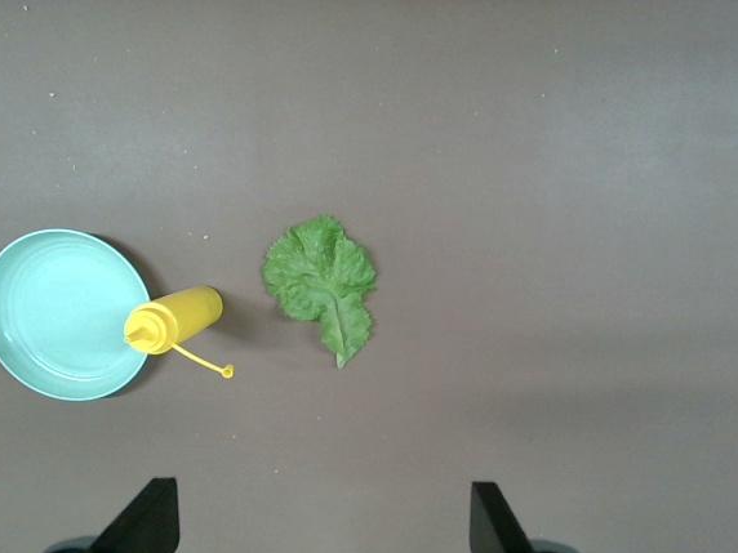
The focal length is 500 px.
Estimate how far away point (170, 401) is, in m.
0.60
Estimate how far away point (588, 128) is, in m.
0.53
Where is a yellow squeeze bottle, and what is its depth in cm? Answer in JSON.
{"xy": [176, 319], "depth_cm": 44.4}
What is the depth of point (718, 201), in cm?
54.2
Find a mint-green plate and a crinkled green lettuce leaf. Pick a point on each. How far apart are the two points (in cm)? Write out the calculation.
Mint-green plate: pixel (56, 313), depth ≈ 58.0 cm
Crinkled green lettuce leaf: pixel (323, 285), depth ≈ 55.8 cm
Gap across the image ≈ 31.7 cm
Depth gap = 58.0 − 55.8 = 2.2 cm
Total distance = √(gap across the image² + depth gap²) = √(31.7² + 2.2²) = 31.8 cm
